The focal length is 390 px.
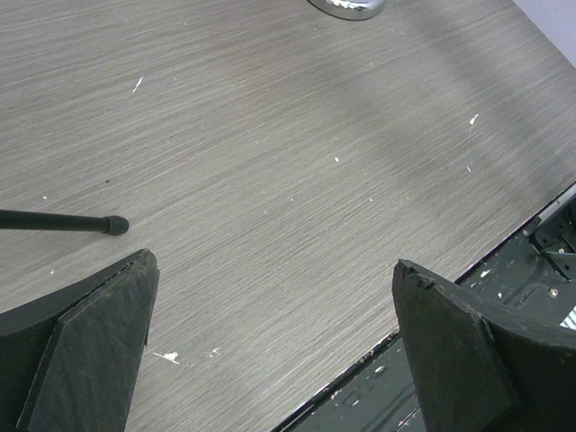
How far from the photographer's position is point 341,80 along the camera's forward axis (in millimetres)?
513

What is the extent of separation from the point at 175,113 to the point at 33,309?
37.2 cm

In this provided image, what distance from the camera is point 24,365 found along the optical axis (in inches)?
2.76

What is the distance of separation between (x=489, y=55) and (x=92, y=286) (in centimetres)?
69.2

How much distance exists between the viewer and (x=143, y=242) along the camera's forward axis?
1.201 feet

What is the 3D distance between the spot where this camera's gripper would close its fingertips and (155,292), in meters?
0.05

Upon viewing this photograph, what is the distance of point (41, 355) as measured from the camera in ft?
0.25

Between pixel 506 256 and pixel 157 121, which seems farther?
pixel 506 256

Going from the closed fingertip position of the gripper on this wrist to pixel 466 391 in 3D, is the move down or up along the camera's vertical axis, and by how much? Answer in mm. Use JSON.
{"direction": "down", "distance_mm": 22}

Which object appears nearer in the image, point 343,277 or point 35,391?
point 35,391

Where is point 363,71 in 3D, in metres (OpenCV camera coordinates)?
(0.102, -0.197, 0.530)

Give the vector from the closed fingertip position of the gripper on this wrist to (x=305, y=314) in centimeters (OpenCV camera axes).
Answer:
(2.2, 7.8, 23.1)

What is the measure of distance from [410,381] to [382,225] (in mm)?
164

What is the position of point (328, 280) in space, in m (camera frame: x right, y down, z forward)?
(0.041, 0.066, 0.400)

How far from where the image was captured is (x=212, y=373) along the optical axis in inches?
13.32

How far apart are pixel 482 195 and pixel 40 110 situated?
0.52m

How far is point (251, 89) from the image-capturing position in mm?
469

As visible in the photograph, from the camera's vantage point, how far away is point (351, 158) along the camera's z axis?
467 millimetres

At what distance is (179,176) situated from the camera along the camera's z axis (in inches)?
15.80

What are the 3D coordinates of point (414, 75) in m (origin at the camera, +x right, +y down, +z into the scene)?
(0.180, -0.201, 0.554)

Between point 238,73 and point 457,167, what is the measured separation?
0.30 metres

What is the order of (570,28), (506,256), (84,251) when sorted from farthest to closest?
(570,28) → (506,256) → (84,251)

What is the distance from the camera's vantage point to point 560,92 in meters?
0.63

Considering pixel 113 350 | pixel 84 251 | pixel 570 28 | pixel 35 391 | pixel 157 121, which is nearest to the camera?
pixel 35 391

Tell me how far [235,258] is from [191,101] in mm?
191

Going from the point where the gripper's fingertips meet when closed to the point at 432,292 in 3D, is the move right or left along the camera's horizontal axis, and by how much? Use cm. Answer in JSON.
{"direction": "right", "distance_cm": 4.6}

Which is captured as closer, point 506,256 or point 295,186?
point 295,186
